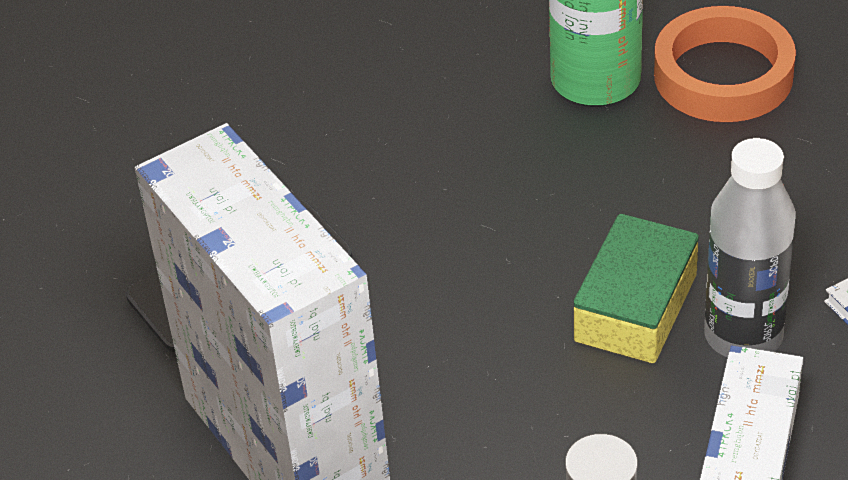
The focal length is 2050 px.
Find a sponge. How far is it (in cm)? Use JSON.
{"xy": [635, 288], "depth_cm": 130.2}
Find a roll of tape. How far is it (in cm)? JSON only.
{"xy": [724, 96], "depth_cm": 144.6}
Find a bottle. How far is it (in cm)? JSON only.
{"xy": [750, 252], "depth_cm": 123.5}
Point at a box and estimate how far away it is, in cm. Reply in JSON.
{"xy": [264, 316], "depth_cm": 107.7}
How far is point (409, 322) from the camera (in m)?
1.35
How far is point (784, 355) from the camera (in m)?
1.26
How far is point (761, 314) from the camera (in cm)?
127.5
